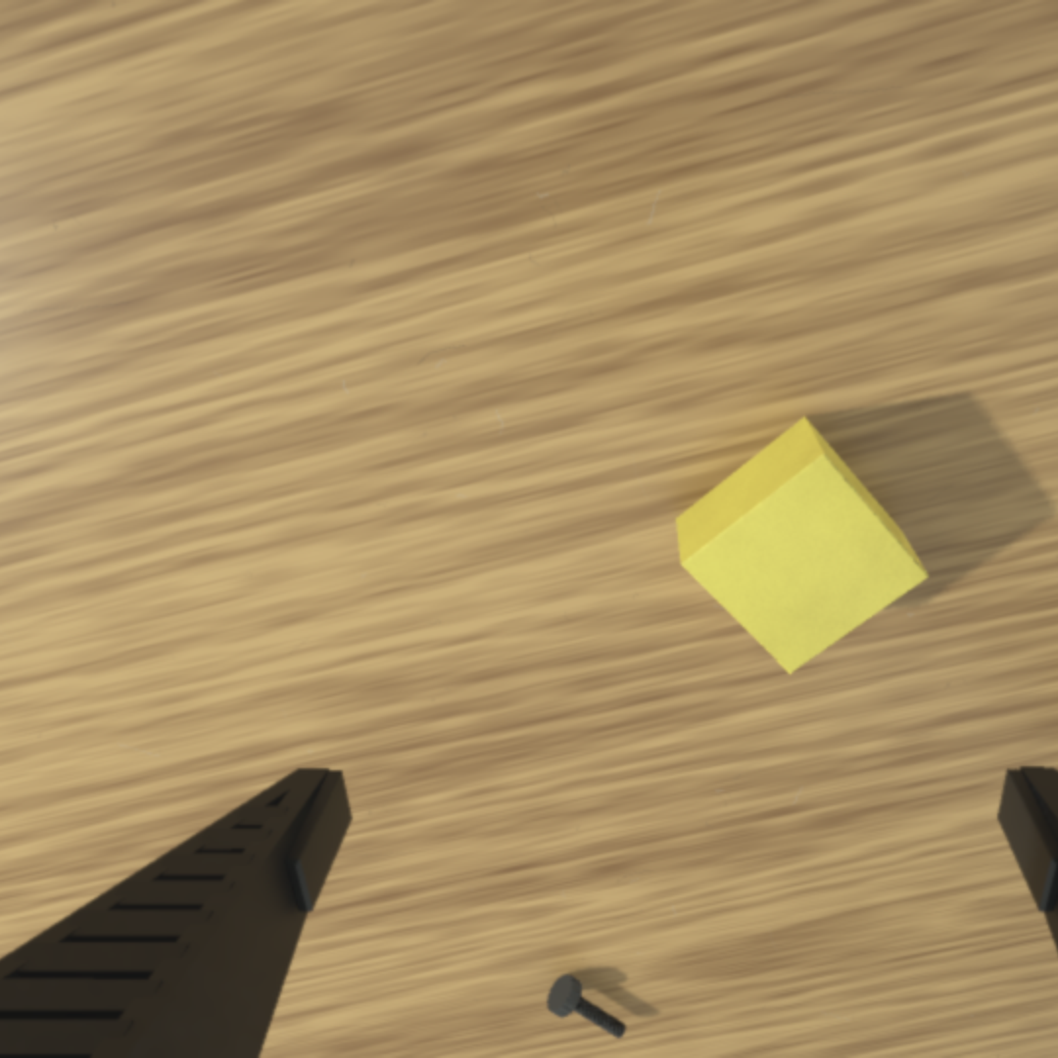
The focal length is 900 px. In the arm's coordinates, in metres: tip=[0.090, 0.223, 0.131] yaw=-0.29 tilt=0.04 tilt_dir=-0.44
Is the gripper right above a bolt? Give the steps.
Bolt: pixel (573, 998)
Spot straight below the gripper: (650, 428)
Gap right in the image: about -0.031 m
Gap up in the image: about -0.223 m
Image right, in the arm's axes = (cos(yaw), sin(yaw)) = (cos(-0.29), sin(-0.29)) = (0.958, -0.286)
Image up, in the arm's axes = (-sin(yaw), cos(yaw)) = (0.286, 0.958)
Move = gap right * image right + gap up * image up = -0.031 * (0.958, -0.286) + (-0.223) * (0.286, 0.958) = (-0.093, -0.205) m
New position = tip + move = (0.090, 0.223) + (-0.093, -0.205) = (-0.003, 0.018) m
Distance to move = sqrt((-0.093)^2 + (-0.205)^2) = 0.225 m
Lined up (within 0.02 m)? 0.225 >= 0.02, so no
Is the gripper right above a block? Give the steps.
Block: pixel (796, 547)
Spot straight below the gripper: (650, 428)
Gap right in the image: about 0.038 m
Gap up in the image: about -0.023 m
Image right, in the arm's axes = (cos(yaw), sin(yaw)) = (cos(-0.29), sin(-0.29)) = (0.958, -0.286)
Image up, in the arm's axes = (-sin(yaw), cos(yaw)) = (0.286, 0.958)
Move = gap right * image right + gap up * image up = 0.038 * (0.958, -0.286) + (-0.023) * (0.286, 0.958) = (0.030, -0.033) m
New position = tip + move = (0.090, 0.223) + (0.030, -0.033) = (0.120, 0.190) m
Distance to move = sqrt(0.030^2 + (-0.033)^2) = 0.045 m
Lined up (within 0.02 m)? 0.045 >= 0.02, so no
